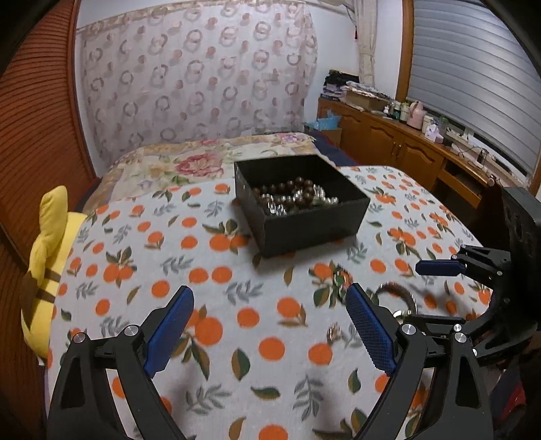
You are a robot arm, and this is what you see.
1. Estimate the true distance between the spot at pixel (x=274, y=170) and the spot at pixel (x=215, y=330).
22.1 cm
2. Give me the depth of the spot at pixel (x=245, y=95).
169.9 cm
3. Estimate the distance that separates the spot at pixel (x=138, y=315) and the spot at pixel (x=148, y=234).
11.4 cm
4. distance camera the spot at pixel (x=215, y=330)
15.7 cm
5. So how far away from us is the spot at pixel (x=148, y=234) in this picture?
23.5 cm
